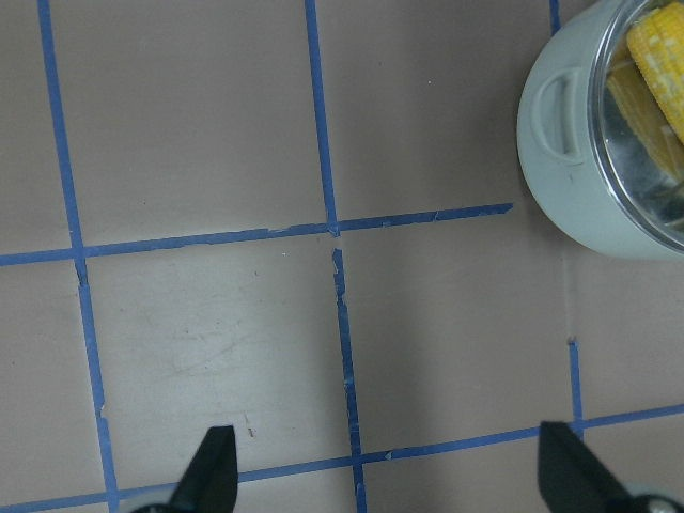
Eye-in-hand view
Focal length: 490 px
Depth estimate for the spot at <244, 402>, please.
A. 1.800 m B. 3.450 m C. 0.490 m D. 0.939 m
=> C
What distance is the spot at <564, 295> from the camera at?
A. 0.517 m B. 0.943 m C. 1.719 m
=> A
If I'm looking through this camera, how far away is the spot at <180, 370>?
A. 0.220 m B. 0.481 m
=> B
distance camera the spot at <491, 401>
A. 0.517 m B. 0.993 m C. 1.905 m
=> A
